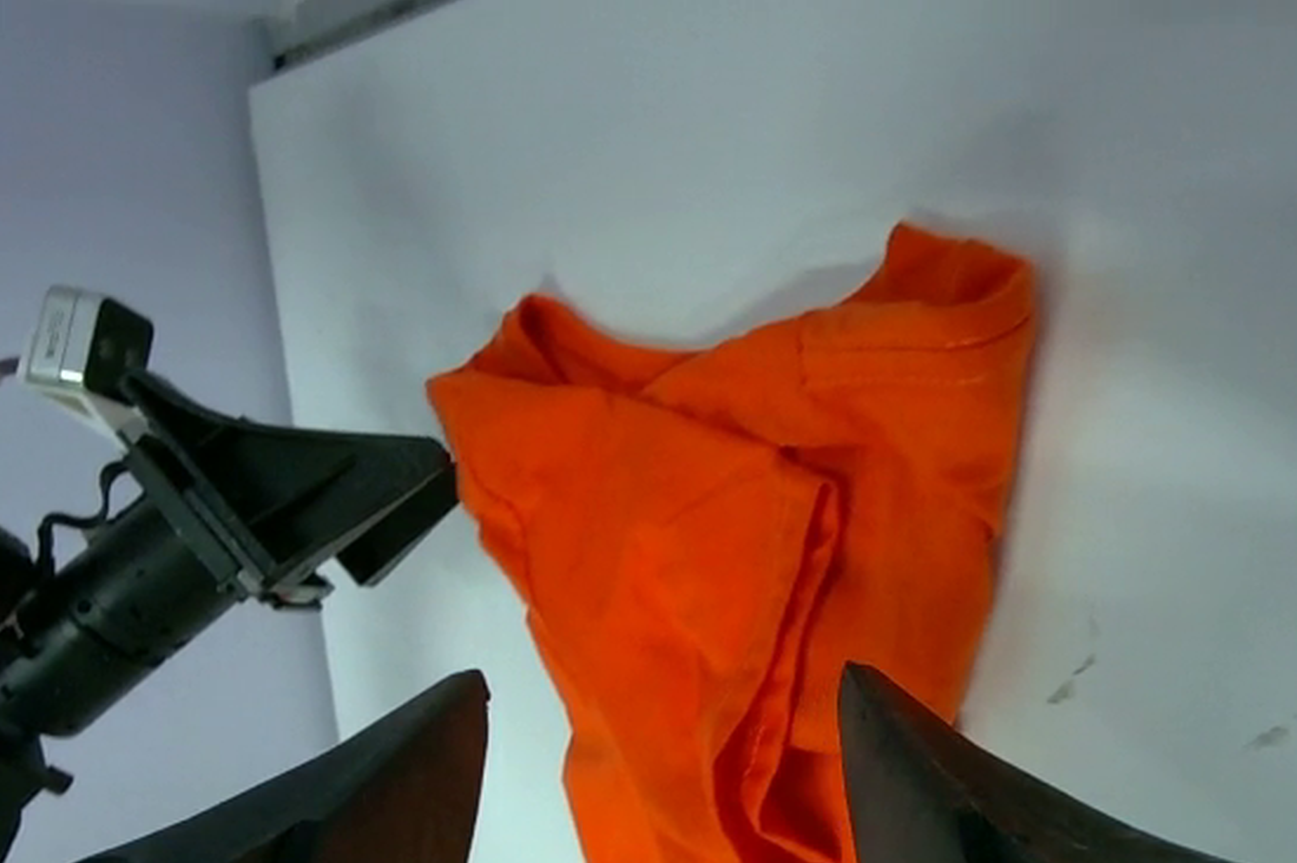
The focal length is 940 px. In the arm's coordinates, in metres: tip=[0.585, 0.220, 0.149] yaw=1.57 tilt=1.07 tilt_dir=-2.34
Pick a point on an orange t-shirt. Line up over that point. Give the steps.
Orange t-shirt: pixel (751, 515)
Going straight down, the gripper lands at: (1071, 576)
Gap right in the picture ≈ -0.095 m
Gap up in the picture ≈ 0.004 m
Picture right, in the arm's axes = (cos(yaw), sin(yaw)) = (cos(1.57), sin(1.57)) = (0.001, 1.000)
Picture up, in the arm's axes = (-sin(yaw), cos(yaw)) = (-1.000, 0.001)
Move = gap right * picture right + gap up * picture up = -0.095 * (0.001, 1.000) + 0.004 * (-1.000, 0.001) = (-0.004, -0.095) m
Goal = tip + move = (0.585, 0.220) + (-0.004, -0.095) = (0.581, 0.125) m
Distance to move = sqrt((-0.004)^2 + (-0.095)^2) = 0.095 m
Lined up to begin with (within 0.02 m)? 0.095 >= 0.02, so no
